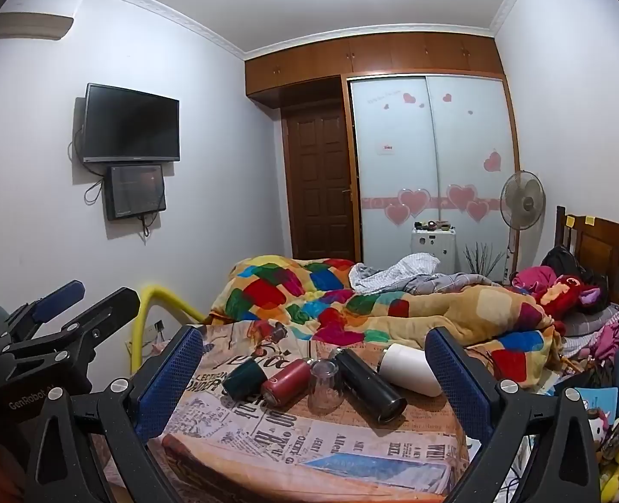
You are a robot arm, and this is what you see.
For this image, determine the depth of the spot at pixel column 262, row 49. The depth is 214.1 centimeters.
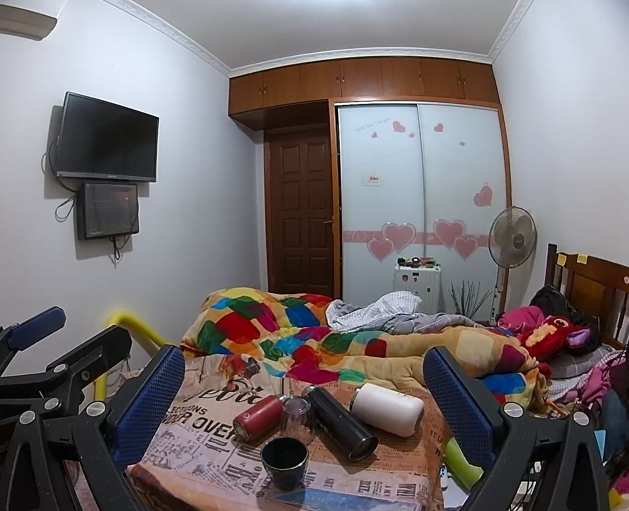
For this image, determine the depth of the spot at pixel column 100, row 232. The depth is 113.6 centimeters.
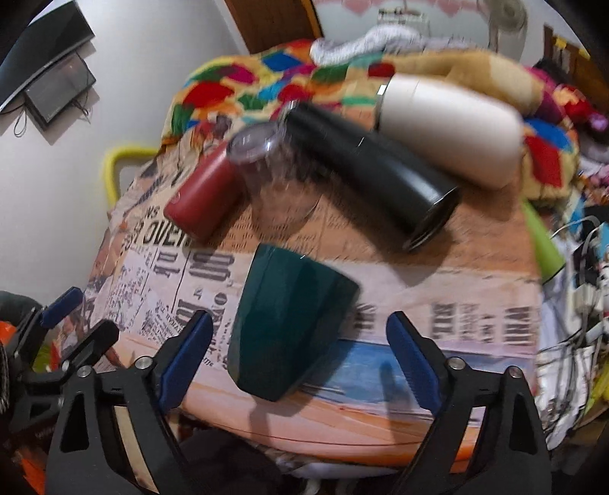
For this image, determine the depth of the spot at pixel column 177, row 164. The depth is 58.8 centimeters.
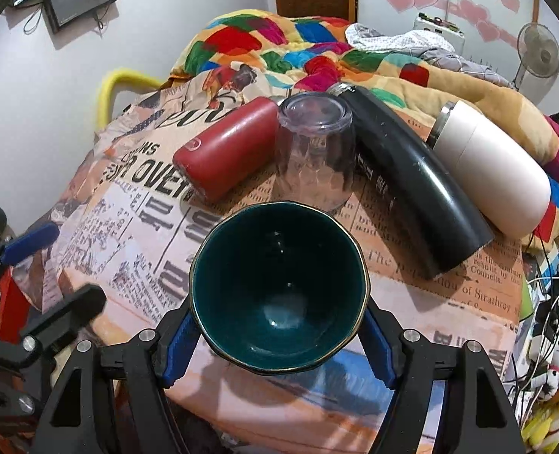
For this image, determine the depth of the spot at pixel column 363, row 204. The depth is 20.1 centimeters.
